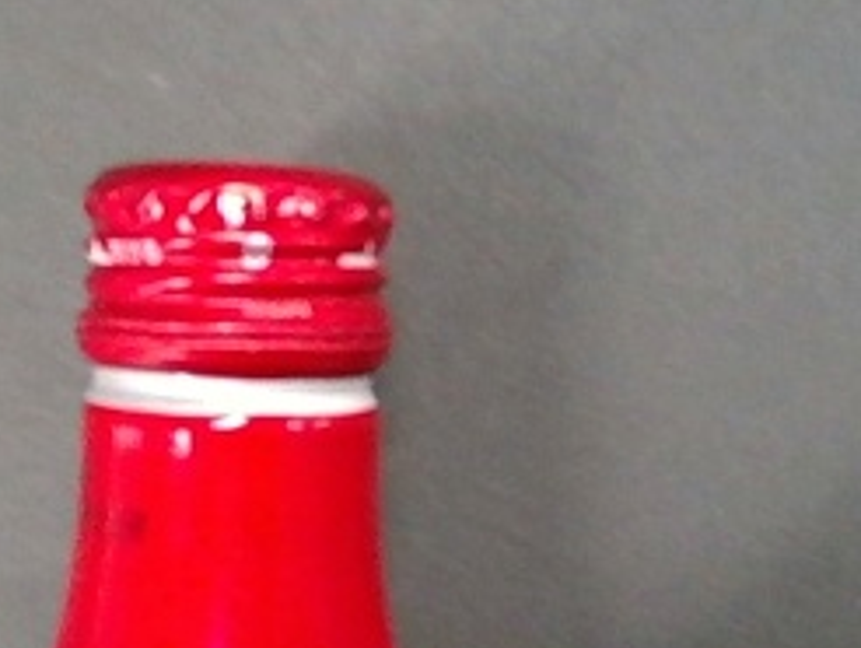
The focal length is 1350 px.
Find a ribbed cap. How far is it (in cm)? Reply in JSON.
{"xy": [232, 264], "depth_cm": 10.7}
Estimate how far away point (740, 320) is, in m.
0.147
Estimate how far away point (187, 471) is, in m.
0.108
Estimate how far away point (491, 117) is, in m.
0.146
